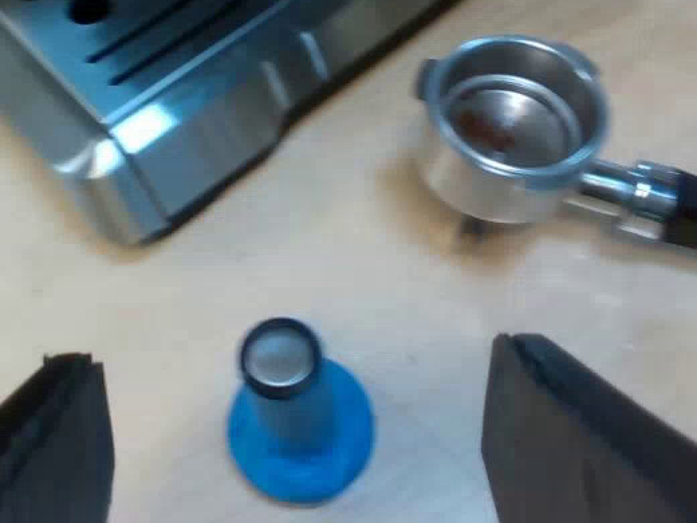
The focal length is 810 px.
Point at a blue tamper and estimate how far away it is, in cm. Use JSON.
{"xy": [299, 416], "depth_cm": 22.9}
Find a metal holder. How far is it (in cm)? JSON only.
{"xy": [511, 128], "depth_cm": 28.7}
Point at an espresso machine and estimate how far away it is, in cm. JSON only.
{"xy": [201, 27], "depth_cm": 31.3}
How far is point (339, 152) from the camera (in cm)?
34.5
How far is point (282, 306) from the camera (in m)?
0.31
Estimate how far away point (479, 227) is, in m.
0.32
